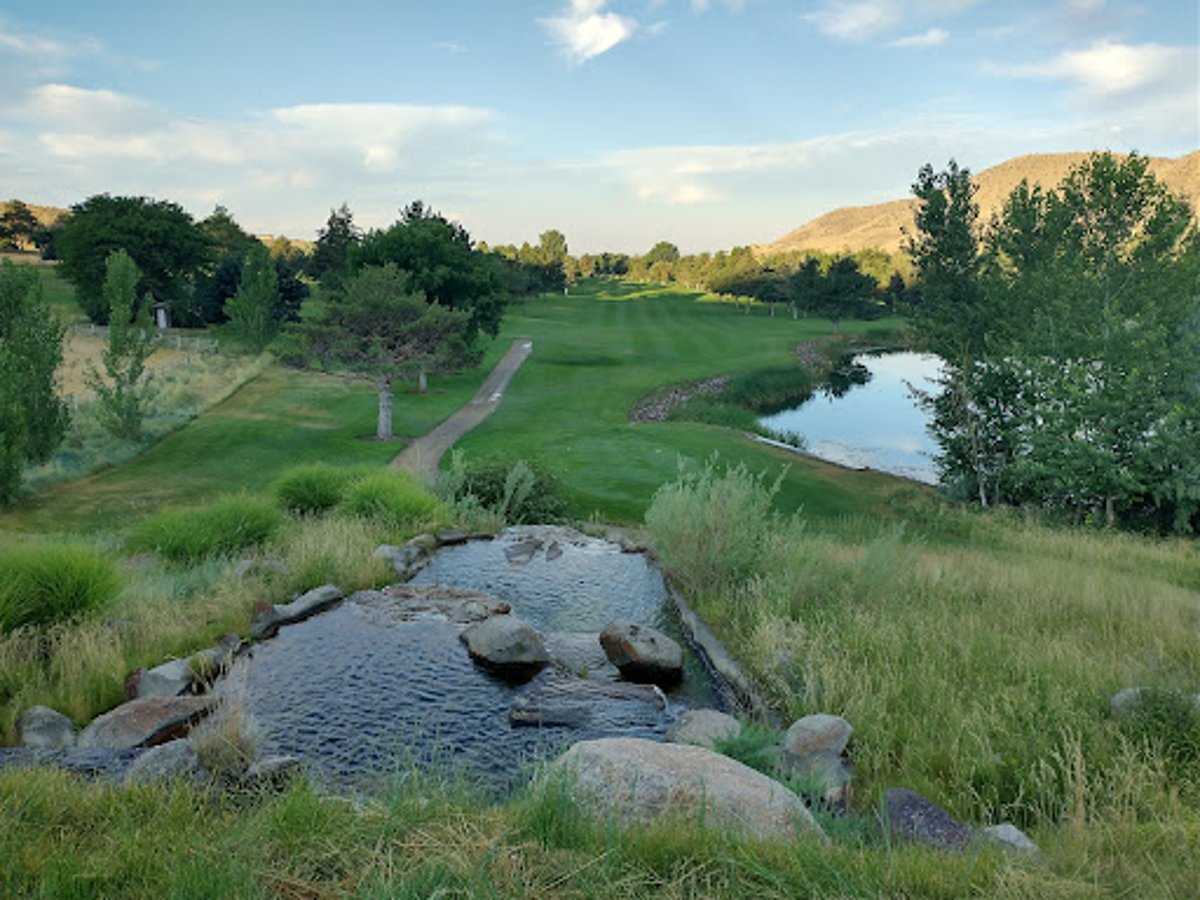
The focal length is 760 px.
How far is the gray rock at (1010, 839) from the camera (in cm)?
422.1
